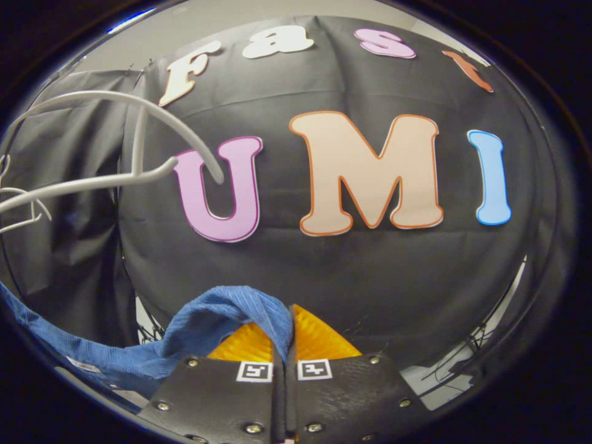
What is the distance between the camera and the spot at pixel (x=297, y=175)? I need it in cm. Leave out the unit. 41.4
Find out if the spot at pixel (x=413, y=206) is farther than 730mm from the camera No.
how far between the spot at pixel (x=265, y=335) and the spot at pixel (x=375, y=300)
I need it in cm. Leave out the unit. 45.3
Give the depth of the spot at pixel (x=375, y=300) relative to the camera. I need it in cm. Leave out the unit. 45.0
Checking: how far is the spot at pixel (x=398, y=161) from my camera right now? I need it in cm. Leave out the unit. 36.6
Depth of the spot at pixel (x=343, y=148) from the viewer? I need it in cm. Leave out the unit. 37.6
